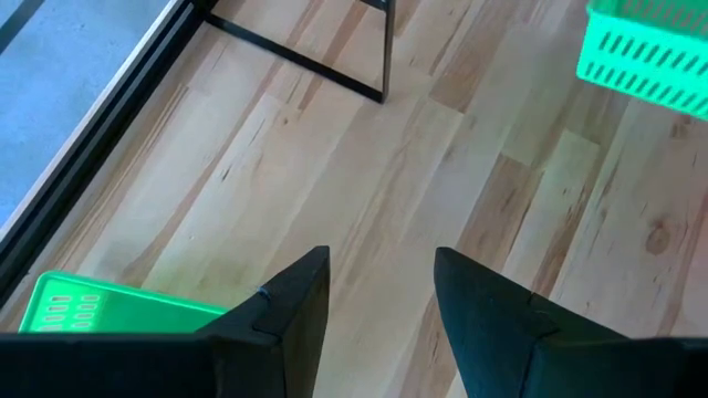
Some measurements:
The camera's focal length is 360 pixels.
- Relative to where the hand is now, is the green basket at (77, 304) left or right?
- The answer is left.
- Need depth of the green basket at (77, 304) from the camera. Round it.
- 28 centimeters.
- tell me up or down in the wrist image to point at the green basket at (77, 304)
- Down, in the image.
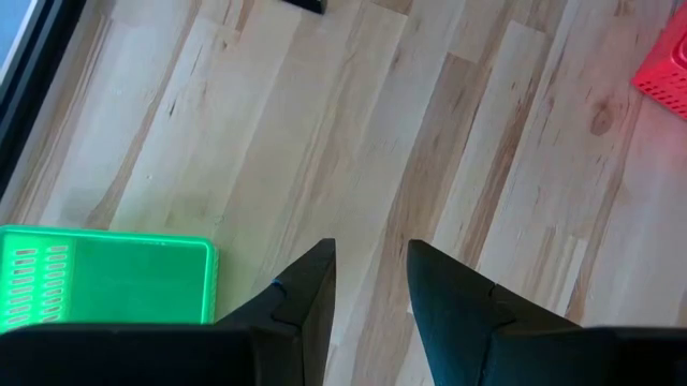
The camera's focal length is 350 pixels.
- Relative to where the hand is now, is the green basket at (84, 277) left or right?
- The answer is left.
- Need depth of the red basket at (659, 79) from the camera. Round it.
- 29 centimeters.
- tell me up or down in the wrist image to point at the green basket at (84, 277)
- Down, in the image.
